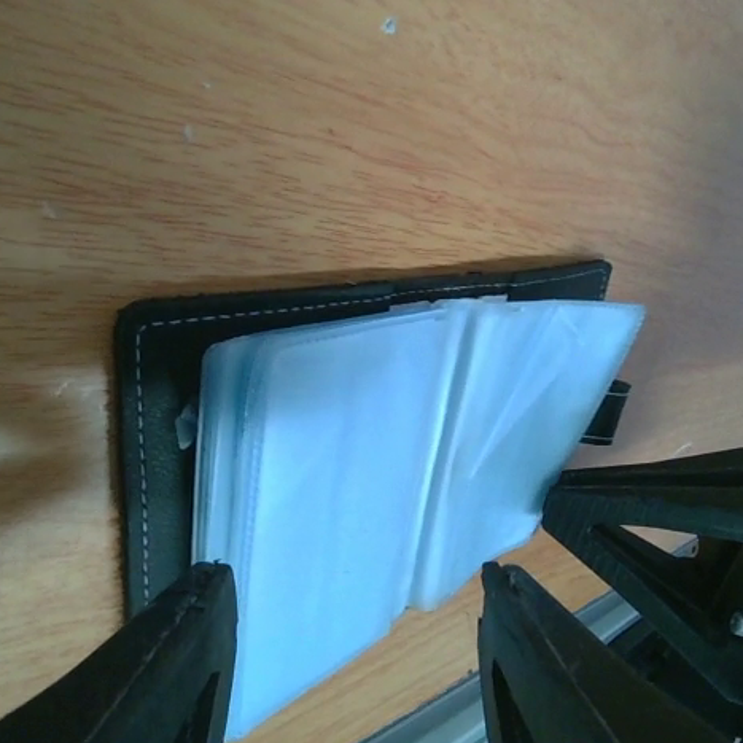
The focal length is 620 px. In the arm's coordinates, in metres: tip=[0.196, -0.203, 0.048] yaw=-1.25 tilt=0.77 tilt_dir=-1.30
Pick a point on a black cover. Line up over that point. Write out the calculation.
Black cover: at (161, 334)
Going straight down, the gripper lands at: (244, 504)
Error right in the picture ~ -0.008 m
Error up in the picture ~ 0.033 m
Picture right, in the arm's axes = (cos(yaw), sin(yaw)) = (cos(-1.25), sin(-1.25)) = (0.315, -0.949)
Picture up, in the arm's axes = (-sin(yaw), cos(yaw)) = (0.949, 0.315)
Move = error right * picture right + error up * picture up = -0.008 * (0.315, -0.949) + 0.033 * (0.949, 0.315) = (0.029, 0.018) m
Target = tip + move = (0.196, -0.203) + (0.029, 0.018) = (0.225, -0.185) m
Distance to move = sqrt(0.029**2 + 0.018**2) = 0.034 m
Lined up to begin with (within 0.02 m)? 0.034 >= 0.02, so no
